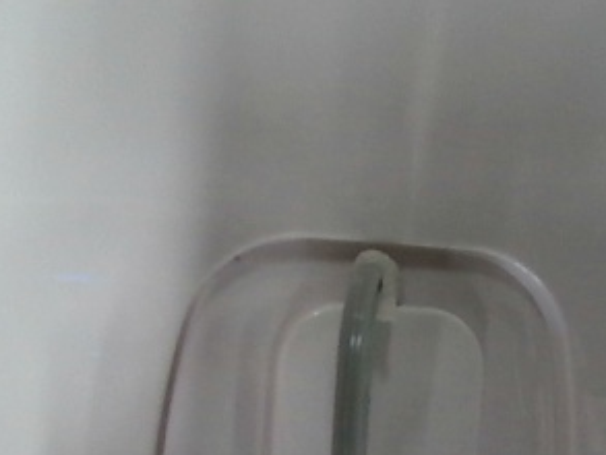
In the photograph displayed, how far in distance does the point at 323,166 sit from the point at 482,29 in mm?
51

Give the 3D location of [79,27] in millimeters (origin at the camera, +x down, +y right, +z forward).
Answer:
(-43, -48, 185)

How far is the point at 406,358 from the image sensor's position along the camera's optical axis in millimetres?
197

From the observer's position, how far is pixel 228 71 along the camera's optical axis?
0.192 metres

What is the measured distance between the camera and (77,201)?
0.614 ft

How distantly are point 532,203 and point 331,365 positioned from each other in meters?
0.065

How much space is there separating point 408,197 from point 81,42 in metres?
0.082

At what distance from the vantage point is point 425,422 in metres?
0.198

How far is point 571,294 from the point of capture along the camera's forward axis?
19.8 cm

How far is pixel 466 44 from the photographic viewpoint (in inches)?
7.74

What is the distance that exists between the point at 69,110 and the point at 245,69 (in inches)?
1.57

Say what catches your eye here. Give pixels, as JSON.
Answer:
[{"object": "clear recessed handle", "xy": [362, 418]}]

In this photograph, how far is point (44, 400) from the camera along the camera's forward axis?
0.184 metres

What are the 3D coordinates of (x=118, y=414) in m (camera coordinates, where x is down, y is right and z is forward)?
(0.043, -0.042, 0.187)

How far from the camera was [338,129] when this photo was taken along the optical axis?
0.196 meters
